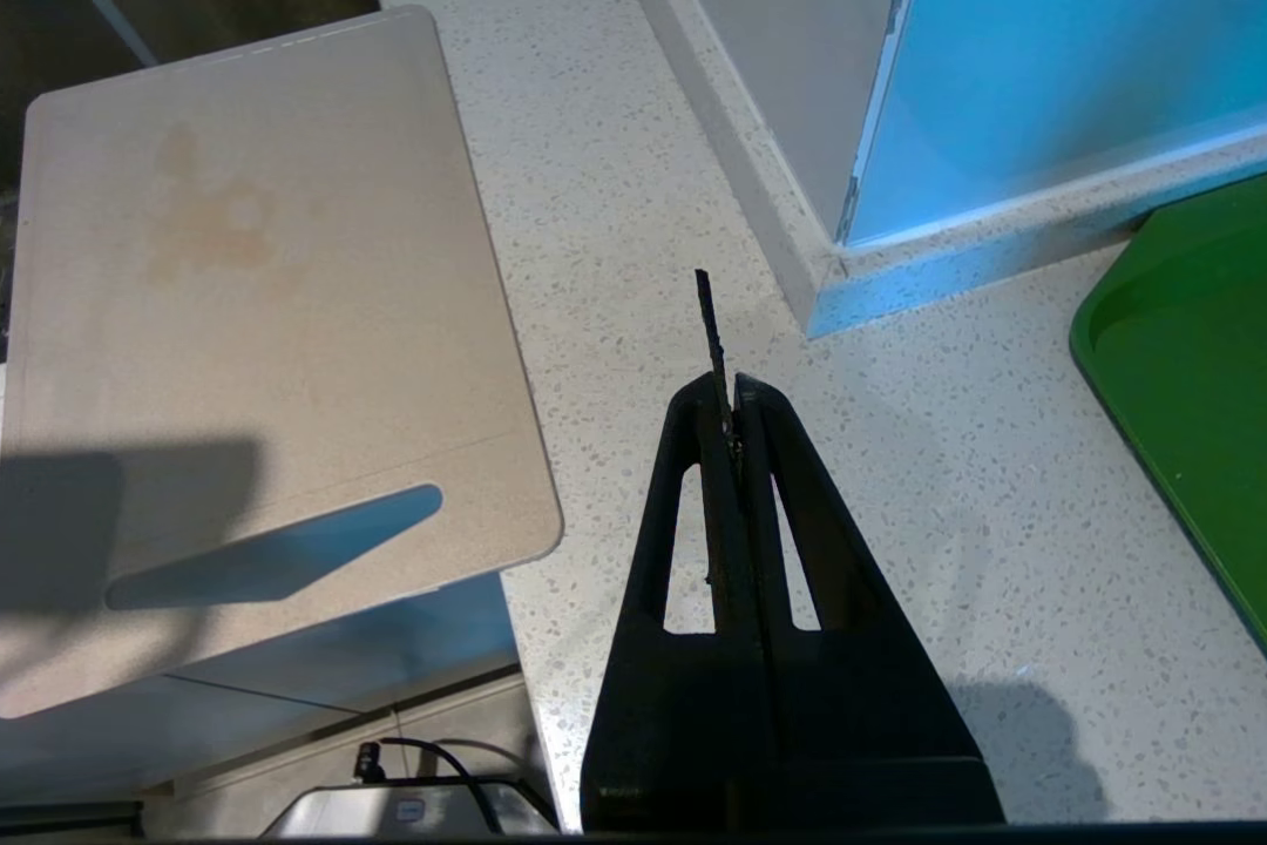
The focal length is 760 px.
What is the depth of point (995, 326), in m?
0.37
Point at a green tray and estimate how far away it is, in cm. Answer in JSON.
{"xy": [1242, 315], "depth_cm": 37.5}
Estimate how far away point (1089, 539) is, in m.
0.33
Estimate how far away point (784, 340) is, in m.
0.37
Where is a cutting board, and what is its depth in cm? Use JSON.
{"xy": [272, 467], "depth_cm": 35.1}
